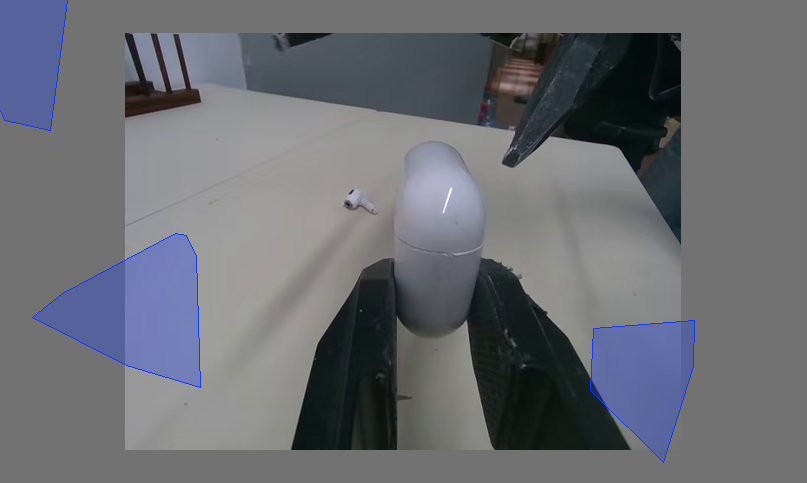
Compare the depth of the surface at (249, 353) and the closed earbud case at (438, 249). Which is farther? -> surface at (249, 353)
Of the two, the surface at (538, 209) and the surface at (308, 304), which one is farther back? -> surface at (538, 209)
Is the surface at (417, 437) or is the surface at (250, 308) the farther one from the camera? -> surface at (250, 308)
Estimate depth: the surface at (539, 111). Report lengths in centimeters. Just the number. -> 9
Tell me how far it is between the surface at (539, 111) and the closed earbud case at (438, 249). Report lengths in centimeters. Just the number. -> 5
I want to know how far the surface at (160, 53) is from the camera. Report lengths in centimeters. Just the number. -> 49
